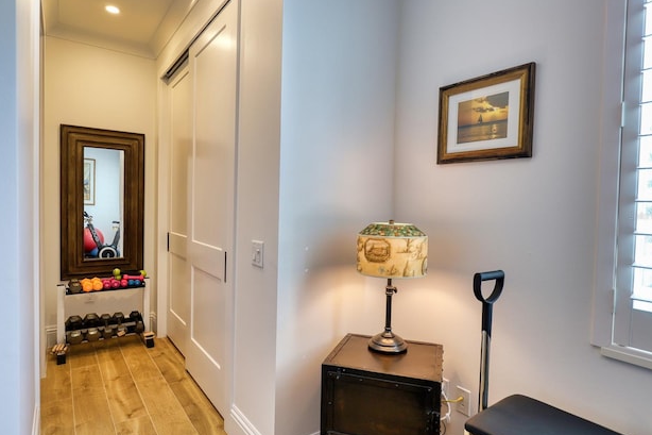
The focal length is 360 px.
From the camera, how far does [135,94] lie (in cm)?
343

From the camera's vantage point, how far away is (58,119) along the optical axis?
3.09 metres

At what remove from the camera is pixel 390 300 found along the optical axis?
1575mm

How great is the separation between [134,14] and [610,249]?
3.42 metres

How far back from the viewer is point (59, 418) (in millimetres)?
2112

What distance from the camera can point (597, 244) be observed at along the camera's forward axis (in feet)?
4.19

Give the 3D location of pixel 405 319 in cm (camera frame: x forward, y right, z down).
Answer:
(197, 44, 56)

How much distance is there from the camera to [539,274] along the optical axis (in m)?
1.45

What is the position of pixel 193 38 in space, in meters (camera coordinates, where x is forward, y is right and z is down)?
(2.56, -0.95, -1.28)

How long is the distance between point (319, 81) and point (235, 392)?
1688mm

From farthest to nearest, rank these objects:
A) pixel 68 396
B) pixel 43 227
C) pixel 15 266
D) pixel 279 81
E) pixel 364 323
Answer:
pixel 43 227
pixel 68 396
pixel 364 323
pixel 279 81
pixel 15 266

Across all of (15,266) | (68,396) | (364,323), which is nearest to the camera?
(15,266)

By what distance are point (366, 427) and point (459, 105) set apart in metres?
1.47

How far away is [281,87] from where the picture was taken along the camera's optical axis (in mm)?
1566

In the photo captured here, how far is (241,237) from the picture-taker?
187 centimetres

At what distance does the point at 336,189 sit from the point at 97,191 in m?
2.57

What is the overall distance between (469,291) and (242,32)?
5.69 feet

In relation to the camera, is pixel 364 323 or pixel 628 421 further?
pixel 364 323

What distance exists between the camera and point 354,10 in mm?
1810

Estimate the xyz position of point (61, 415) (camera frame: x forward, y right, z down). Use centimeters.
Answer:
(214, -158, 118)

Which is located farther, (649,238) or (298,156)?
(298,156)

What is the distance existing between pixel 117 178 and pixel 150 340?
1512 mm

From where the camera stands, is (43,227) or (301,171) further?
(43,227)
